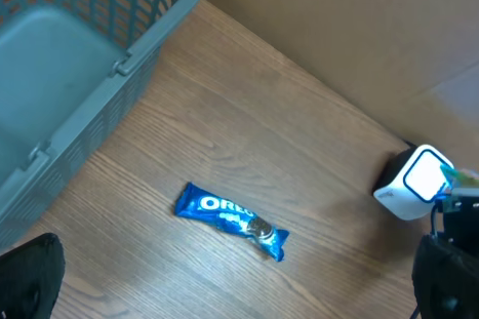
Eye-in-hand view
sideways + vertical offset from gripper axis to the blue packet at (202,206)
Shift 50 millimeters to the left and 253 millimeters down.
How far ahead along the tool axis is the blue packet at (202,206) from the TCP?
The blue packet at (202,206): 344 millimeters.
